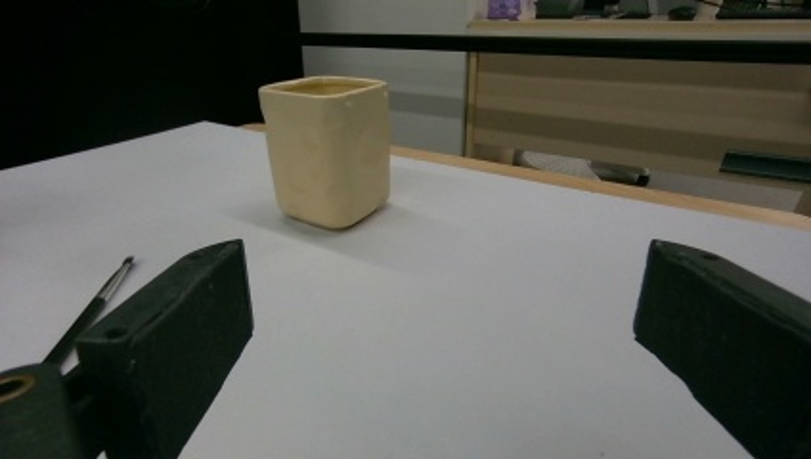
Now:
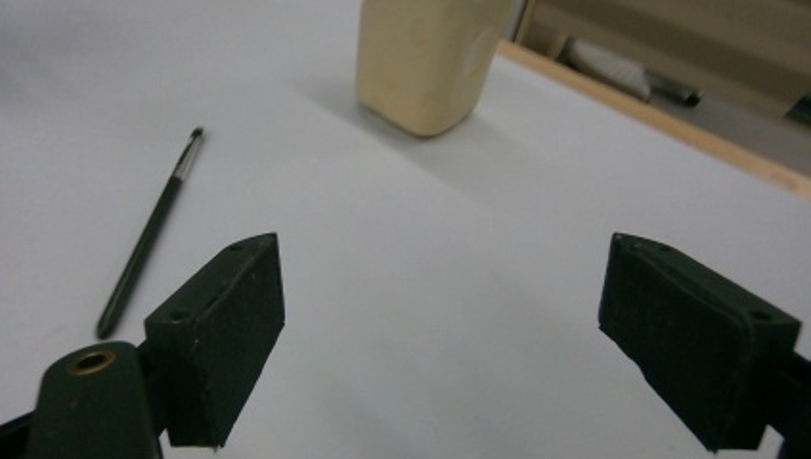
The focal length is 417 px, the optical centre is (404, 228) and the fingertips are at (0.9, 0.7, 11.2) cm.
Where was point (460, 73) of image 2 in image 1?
[355, 166]
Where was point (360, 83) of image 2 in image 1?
[279, 197]
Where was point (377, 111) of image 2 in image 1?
[298, 217]
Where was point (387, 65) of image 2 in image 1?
[293, 174]
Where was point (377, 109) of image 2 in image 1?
[297, 215]
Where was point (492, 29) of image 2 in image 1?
[377, 128]
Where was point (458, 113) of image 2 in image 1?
[368, 203]
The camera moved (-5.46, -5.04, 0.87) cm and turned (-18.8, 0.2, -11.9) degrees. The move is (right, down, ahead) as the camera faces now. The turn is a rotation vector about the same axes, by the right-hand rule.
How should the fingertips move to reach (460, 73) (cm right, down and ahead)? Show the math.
In image 1: (355, 166)
Lens distortion: small
With the camera's turn undone = (355, 166) rotated by (18.8, -0.2, 11.9) degrees = (379, 4)
Disparity in x = 379 - 460 = -81 px
Pixels from centre = 379 - 404 = -25 px
Depth = (focal length * move right - pixels from centre * move ahead) / disparity = (417 * (-5.46) - (-25) * 0.87) / (-81) = (-2276.82 - (-21.75)) / (-81) = -2255.07 / (-81) = 27.8 cm
Right of the camera = (x - centre x) * depth / focal length = (460 - 404) * 27.8 / 417 = 3.7 cm
Down from the camera = (y - centre y) * depth / focal length = (73 - 228) * 27.8 / 417 = -10.3 cm
From the fingertips = (right, down, depth) - fingertips = (3.7, -10.3, 27.8) - (0.9, 0.7, 11.2) = (2.8, -11.0, 16.6) cm
Would the fingertips close on that exact spot? no
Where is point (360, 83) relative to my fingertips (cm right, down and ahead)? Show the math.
In image 1: (279, 197)
Lens distortion: small
With the camera's turn undone = (279, 197) rotated by (18.8, -0.2, 11.9) degrees = (291, 22)
Disparity in x = 291 - 360 = -69 px
Pixels from centre = 291 - 404 = -113 px
Depth = (focal length * move right - pixels from centre * move ahead) / disparity = (417 * (-5.46) - (-113) * 0.87) / (-69) = (-2276.82 - (-98.31)) / (-69) = -2178.51 / (-69) = 31.6 cm
Right of the camera = (x - centre x) * depth / focal length = (360 - 404) * 31.6 / 417 = -3.3 cm
Down from the camera = (y - centre y) * depth / focal length = (83 - 228) * 31.6 / 417 = -11.0 cm
From the fingertips = (right, down, depth) - fingertips = (-3.3, -11.0, 31.6) - (0.9, 0.7, 11.2) = (-4.2, -11.7, 20.4) cm
Would the fingertips close on that exact spot? no
